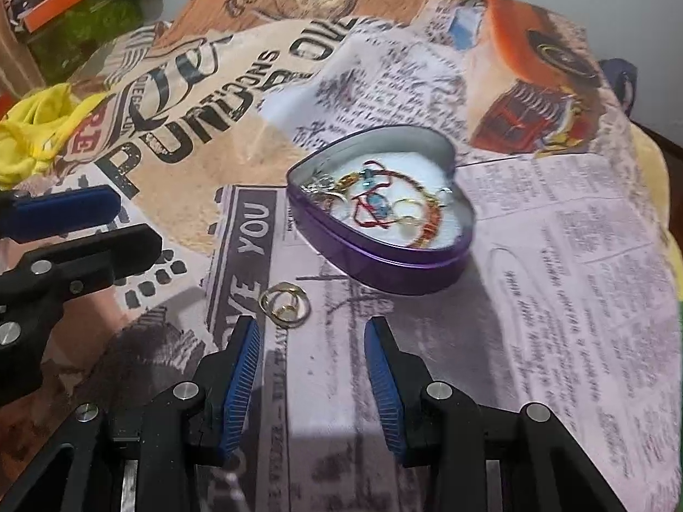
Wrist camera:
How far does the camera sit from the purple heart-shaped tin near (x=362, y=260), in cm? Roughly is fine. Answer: About 16cm.
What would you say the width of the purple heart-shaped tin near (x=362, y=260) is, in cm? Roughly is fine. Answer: It measures about 9cm.
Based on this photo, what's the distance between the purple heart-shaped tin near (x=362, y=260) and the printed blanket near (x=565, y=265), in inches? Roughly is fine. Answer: Close to 5in.
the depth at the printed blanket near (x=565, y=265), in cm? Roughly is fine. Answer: 15cm, roughly.
